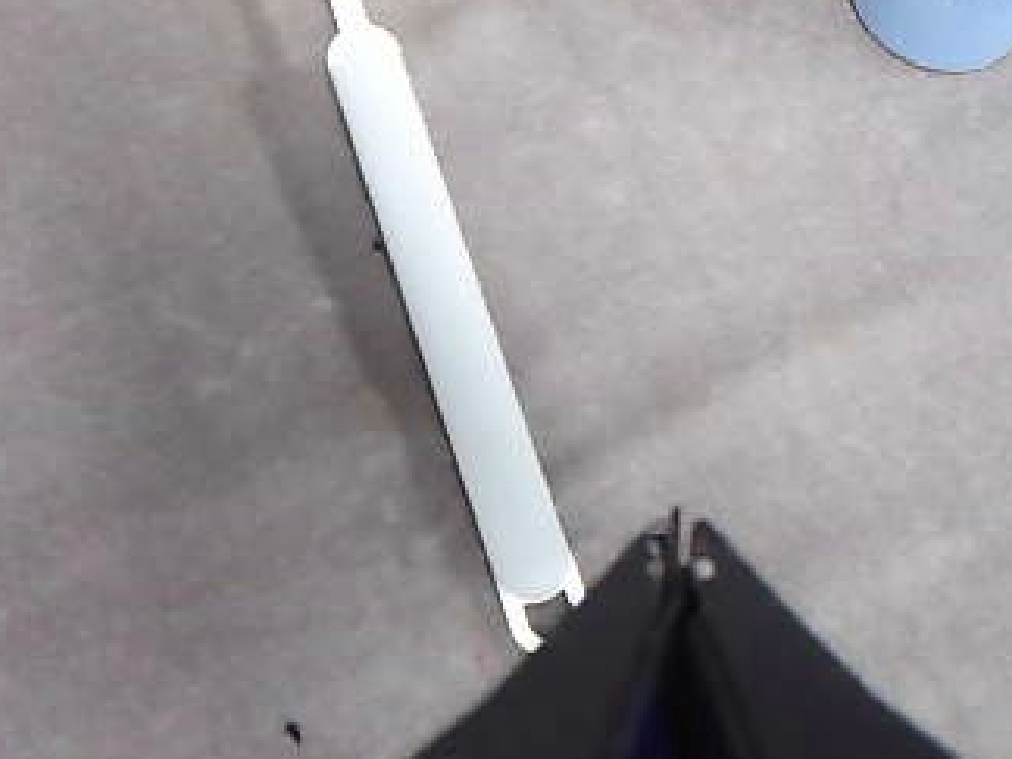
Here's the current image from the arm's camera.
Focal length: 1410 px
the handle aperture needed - 2 cm
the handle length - 15 cm
